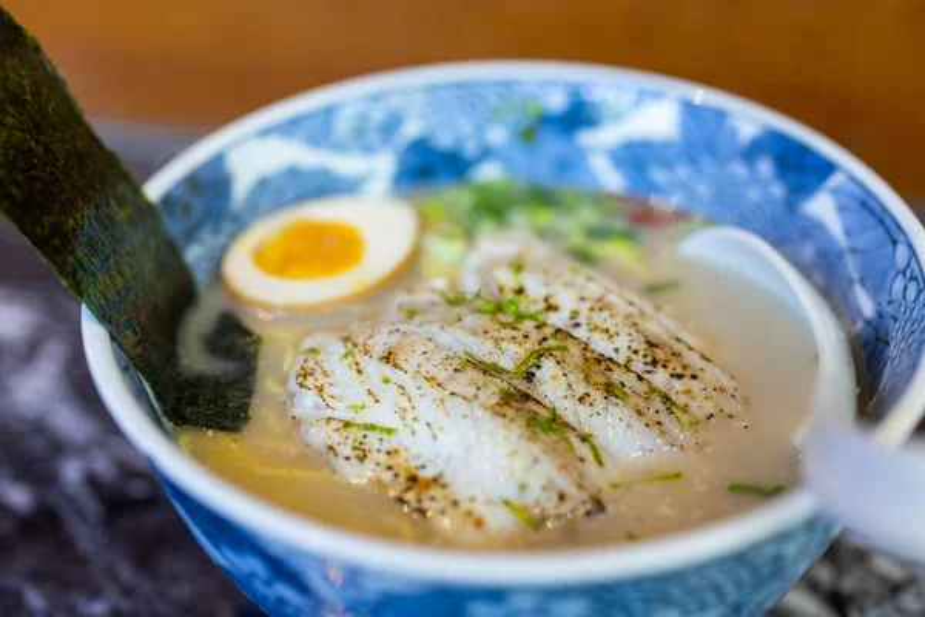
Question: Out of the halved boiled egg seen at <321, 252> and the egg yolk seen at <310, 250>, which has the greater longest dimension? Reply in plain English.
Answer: The bigger one is the halved boiled egg.

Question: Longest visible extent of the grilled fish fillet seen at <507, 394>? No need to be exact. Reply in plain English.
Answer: Best guess, 10 cm.

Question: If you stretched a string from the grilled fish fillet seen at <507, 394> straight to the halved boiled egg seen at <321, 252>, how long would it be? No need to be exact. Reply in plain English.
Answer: roughly 10 cm

